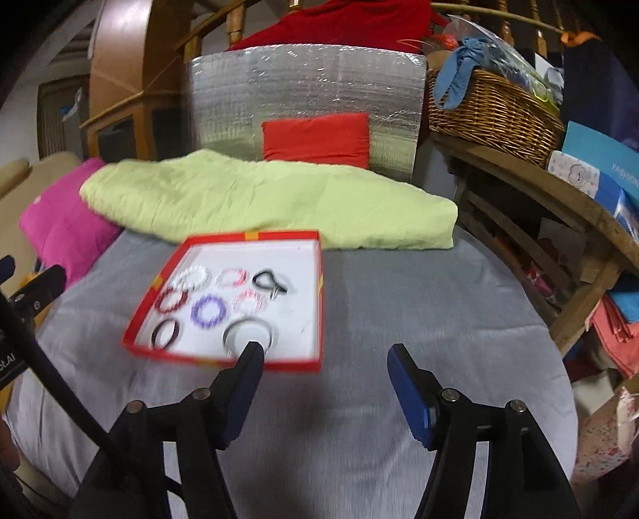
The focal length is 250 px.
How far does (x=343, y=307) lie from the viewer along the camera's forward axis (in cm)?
34.2

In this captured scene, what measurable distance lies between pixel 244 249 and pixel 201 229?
10.2 centimetres

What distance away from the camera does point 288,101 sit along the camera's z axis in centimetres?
76.6

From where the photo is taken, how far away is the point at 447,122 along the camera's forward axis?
1.748 ft

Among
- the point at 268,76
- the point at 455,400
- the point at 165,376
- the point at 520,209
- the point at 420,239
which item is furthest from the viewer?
the point at 268,76

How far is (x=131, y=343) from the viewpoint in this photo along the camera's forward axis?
0.826ft

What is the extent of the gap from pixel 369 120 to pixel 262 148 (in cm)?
43.7

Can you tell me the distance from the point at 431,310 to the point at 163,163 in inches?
31.80

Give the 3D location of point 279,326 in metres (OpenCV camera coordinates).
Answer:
(-0.057, 0.058, 0.305)

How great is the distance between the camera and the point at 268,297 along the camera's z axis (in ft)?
1.129

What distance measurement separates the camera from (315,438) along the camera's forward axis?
0.655ft

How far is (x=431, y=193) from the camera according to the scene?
987mm

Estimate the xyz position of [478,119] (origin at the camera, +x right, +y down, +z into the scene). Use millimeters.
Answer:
(402, -421, 439)

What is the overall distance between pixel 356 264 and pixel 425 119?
0.762 metres

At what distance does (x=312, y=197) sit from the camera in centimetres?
48.6

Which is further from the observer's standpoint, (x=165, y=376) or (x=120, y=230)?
(x=120, y=230)

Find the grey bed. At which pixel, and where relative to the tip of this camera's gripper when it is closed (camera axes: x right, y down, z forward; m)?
(399, 319), offset (0.105, 0.018, 0.199)

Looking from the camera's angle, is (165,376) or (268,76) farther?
(268,76)
